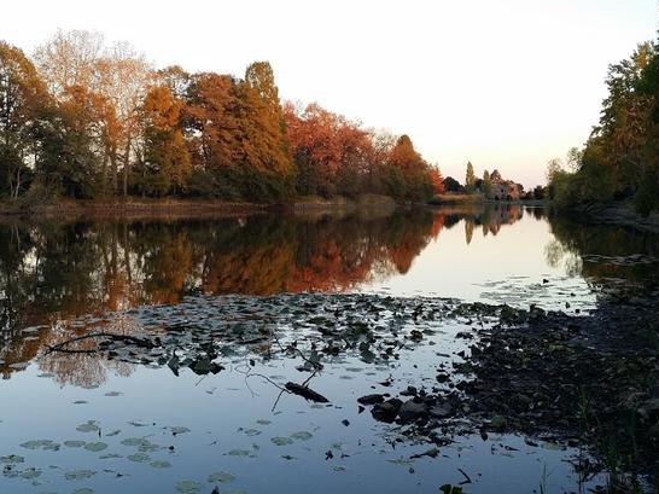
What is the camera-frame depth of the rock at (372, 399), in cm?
813.3
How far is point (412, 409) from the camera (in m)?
7.578
